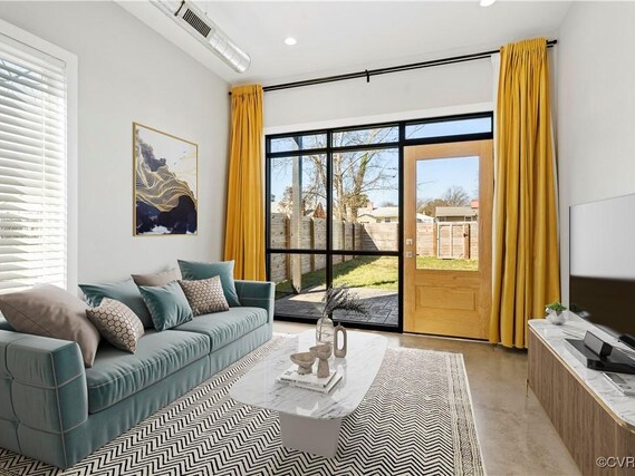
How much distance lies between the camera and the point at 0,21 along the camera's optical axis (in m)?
2.16

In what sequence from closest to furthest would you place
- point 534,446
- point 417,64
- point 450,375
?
point 534,446 → point 450,375 → point 417,64

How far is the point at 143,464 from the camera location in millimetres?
1715

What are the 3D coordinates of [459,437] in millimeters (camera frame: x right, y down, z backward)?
(781, 1104, -1993)

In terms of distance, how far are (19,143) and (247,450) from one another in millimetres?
2408

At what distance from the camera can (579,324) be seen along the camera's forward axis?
251 cm

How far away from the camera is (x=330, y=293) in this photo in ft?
7.52

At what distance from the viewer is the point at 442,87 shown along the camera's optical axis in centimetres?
373

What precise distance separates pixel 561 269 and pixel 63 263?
4.15m

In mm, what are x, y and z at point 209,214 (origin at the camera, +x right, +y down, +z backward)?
(-1291, -279, -4220)

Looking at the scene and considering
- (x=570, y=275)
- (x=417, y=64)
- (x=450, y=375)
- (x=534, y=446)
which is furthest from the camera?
(x=417, y=64)

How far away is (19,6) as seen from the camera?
227 centimetres

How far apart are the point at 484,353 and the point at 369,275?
1450mm

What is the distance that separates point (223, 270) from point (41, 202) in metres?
1.57

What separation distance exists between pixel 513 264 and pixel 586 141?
47.4 inches

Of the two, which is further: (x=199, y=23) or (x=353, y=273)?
(x=353, y=273)

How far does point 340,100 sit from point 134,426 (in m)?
3.62

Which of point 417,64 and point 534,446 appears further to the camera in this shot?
point 417,64

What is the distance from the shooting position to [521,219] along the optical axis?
3.37 metres

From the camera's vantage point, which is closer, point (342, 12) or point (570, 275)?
point (570, 275)

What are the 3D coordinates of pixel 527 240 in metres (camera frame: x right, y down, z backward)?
(1.94, 0.02, -3.36)

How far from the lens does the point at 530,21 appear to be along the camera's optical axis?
3205mm

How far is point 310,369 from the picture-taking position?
74.4 inches
